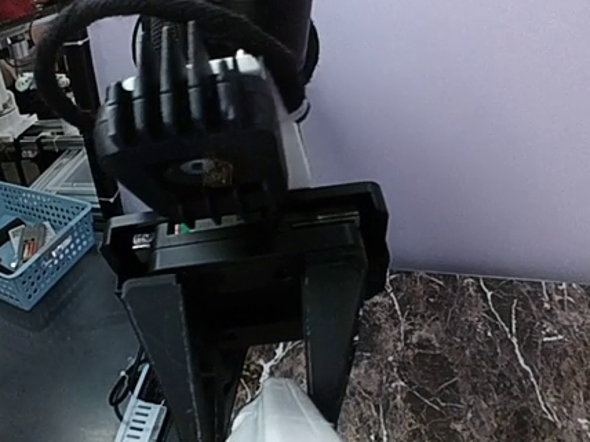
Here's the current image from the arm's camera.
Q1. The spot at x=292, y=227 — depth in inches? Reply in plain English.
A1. From where the picture was taken, the spot at x=292, y=227 is about 6.2 in away.

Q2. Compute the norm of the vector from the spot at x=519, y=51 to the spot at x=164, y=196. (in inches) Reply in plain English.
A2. A string stretched from the spot at x=519, y=51 to the spot at x=164, y=196 would measure 25.1 in.

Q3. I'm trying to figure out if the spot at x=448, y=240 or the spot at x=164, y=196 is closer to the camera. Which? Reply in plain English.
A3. Between the spot at x=448, y=240 and the spot at x=164, y=196, the one closer to the camera is the spot at x=164, y=196.

